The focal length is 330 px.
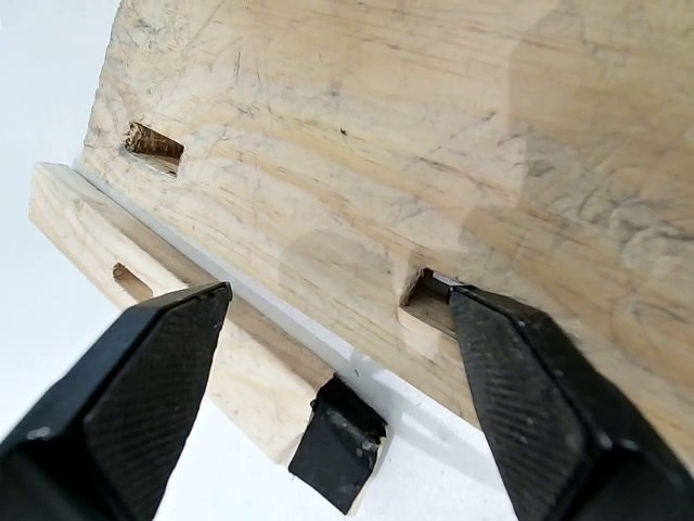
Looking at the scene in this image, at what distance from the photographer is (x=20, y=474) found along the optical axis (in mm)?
100
